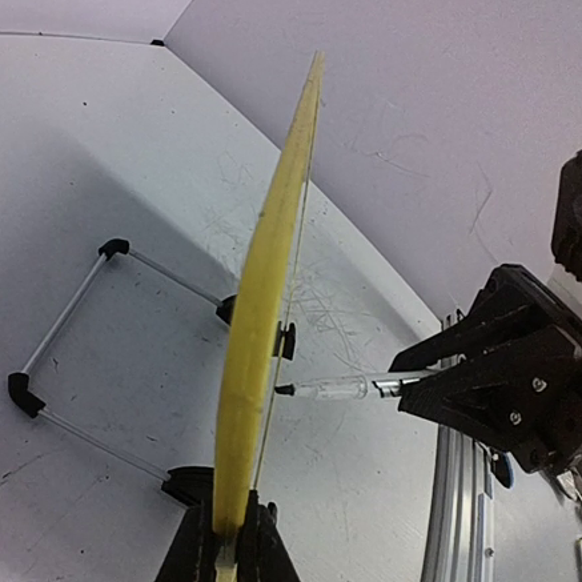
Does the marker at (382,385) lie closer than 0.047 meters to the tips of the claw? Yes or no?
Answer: No.
